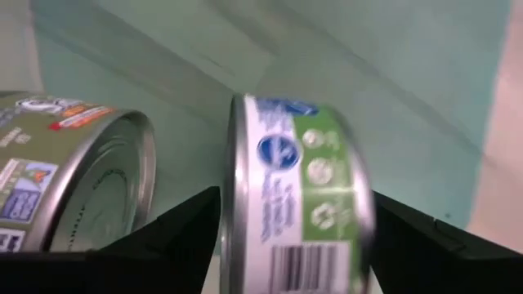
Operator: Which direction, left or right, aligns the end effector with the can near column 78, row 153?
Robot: left
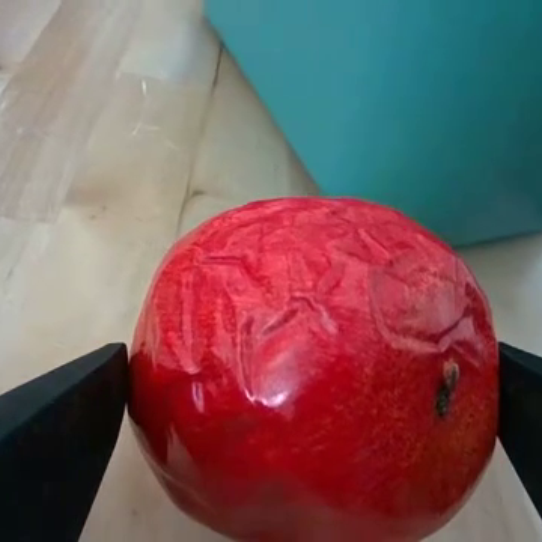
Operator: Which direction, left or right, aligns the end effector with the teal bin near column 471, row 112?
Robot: right
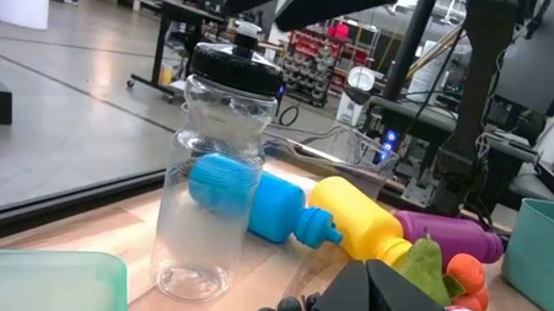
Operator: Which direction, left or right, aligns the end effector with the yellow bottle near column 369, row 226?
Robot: right
